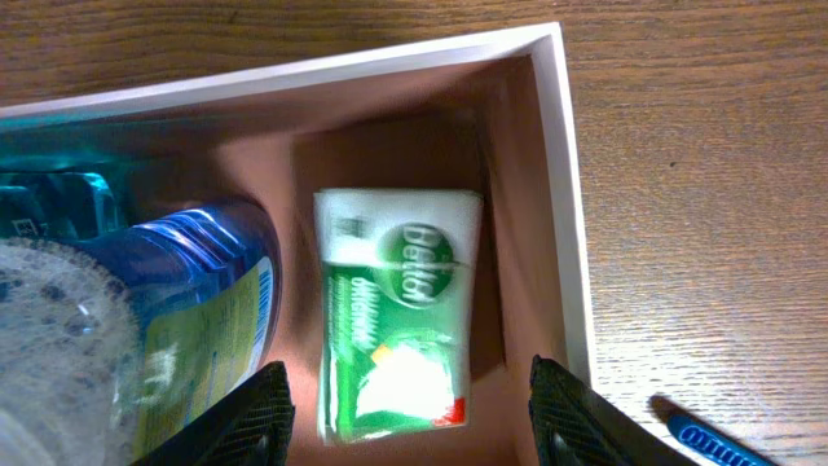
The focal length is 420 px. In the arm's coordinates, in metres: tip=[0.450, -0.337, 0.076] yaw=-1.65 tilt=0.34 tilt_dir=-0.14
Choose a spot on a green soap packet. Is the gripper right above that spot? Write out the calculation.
Green soap packet: at (397, 234)
Spot straight below the gripper: (409, 314)
Gap right in the picture ≈ -0.004 m
Gap up in the picture ≈ 0.027 m
Picture right, in the arm's axes = (cos(yaw), sin(yaw)) = (cos(-1.65), sin(-1.65)) = (-0.079, -0.997)
Picture up, in the arm's axes = (-sin(yaw), cos(yaw)) = (0.997, -0.079)
Move = gap right × picture right + gap up × picture up = -0.004 × (-0.079, -0.997) + 0.027 × (0.997, -0.079) = (0.027, 0.002) m
Target = tip + move = (0.450, -0.337) + (0.027, 0.002) = (0.477, -0.335) m
Length of the move = √(0.027² + 0.002²) = 0.027 m
Lined up (within 0.02 m)? 0.027 ≥ 0.02, so no
